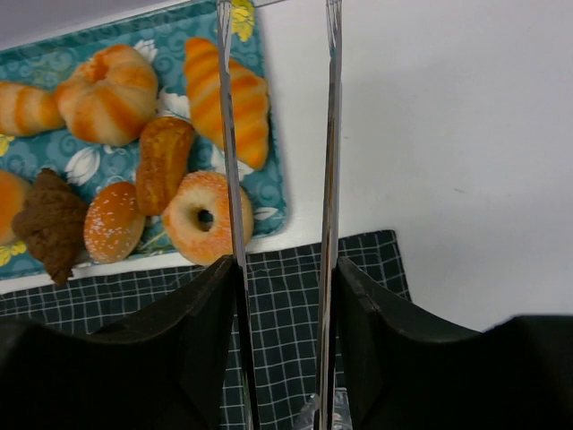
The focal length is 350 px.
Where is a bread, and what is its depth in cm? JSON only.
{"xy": [106, 102], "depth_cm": 33.7}
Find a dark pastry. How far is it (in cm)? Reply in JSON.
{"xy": [48, 224], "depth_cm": 34.0}
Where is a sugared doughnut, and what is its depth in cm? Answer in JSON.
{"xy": [200, 242], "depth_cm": 32.1}
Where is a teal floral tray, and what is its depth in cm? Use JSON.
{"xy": [90, 166], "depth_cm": 39.1}
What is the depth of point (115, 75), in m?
0.350
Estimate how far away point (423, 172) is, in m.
0.346
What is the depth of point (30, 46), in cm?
40.7
